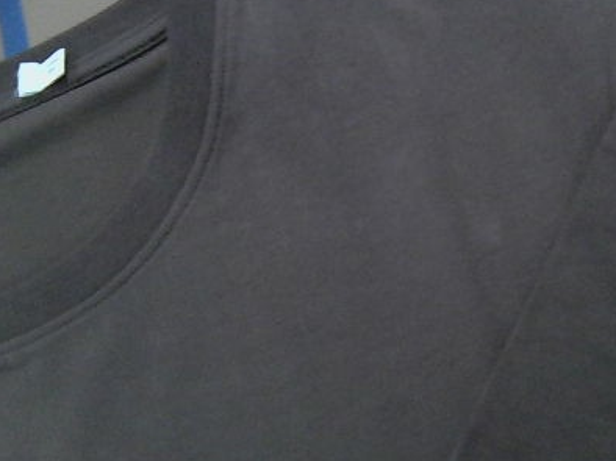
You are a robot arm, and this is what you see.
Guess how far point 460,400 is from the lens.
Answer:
Approximately 7.2 in.
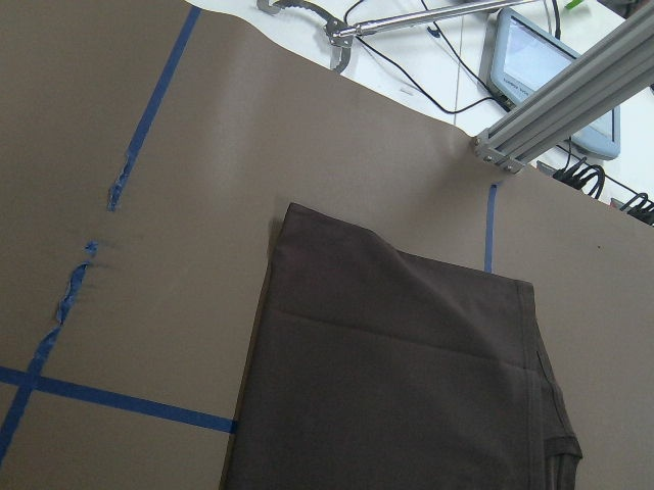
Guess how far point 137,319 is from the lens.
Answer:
Approximately 15.1 in.
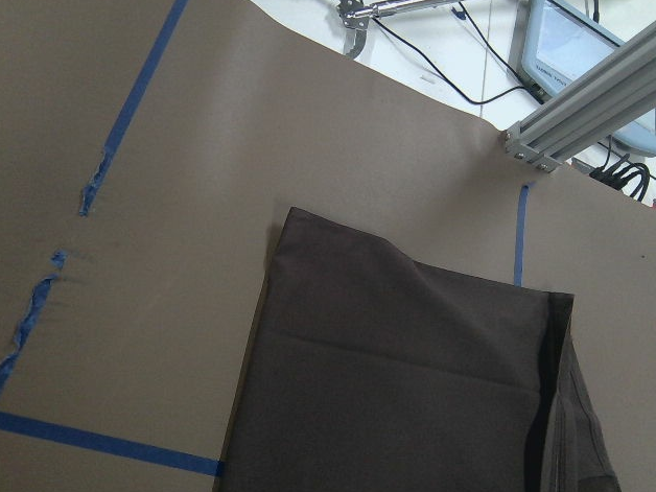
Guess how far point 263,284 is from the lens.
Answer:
Approximately 15.6 in.
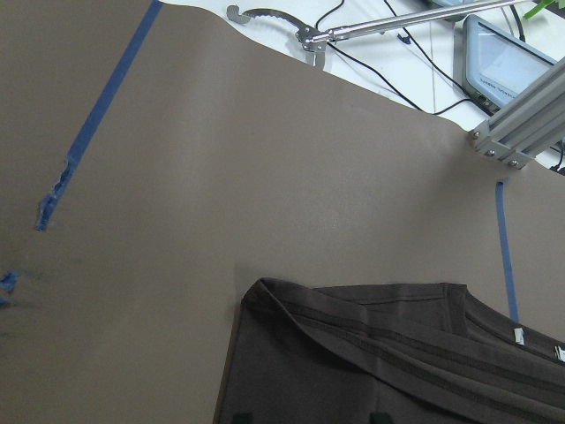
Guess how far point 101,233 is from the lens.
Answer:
Approximately 11.1 in.
